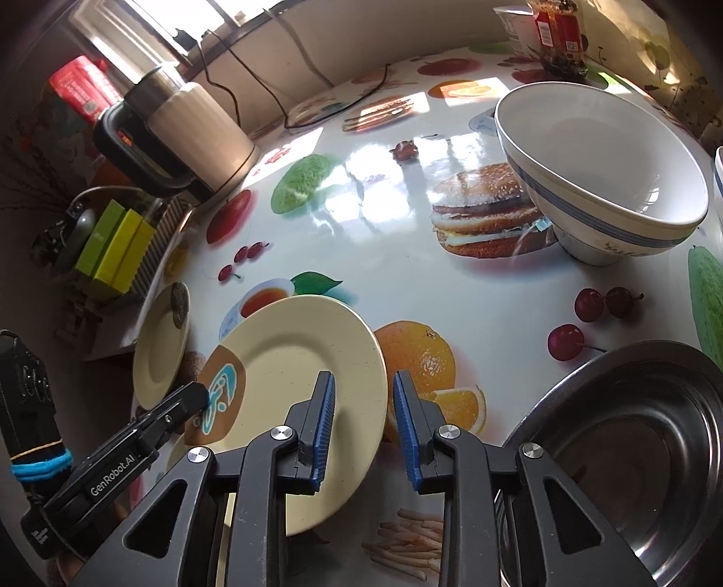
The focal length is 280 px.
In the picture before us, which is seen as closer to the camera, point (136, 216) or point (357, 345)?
point (357, 345)

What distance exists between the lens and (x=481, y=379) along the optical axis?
0.122m

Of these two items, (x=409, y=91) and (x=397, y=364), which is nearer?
(x=397, y=364)

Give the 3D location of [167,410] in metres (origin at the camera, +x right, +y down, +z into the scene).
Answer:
(-0.116, 0.062, 0.129)

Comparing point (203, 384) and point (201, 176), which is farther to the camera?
point (201, 176)

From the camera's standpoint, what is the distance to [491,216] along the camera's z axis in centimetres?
15.4

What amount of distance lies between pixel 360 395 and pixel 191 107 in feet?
1.312

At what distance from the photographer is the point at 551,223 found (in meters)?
0.134

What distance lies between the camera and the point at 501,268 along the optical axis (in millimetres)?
139

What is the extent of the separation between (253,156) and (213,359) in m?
0.323

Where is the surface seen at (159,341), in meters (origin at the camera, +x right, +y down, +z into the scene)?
(-0.236, 0.041, 0.262)

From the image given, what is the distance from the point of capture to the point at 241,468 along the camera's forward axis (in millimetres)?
63

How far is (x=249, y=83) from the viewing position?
15.73 inches

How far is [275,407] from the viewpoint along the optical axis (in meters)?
0.153

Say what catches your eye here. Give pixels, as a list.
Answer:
- steel bowl [632,451]

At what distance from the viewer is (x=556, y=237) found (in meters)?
0.130

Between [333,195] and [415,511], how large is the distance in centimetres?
23.7

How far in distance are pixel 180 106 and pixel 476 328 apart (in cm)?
41.4
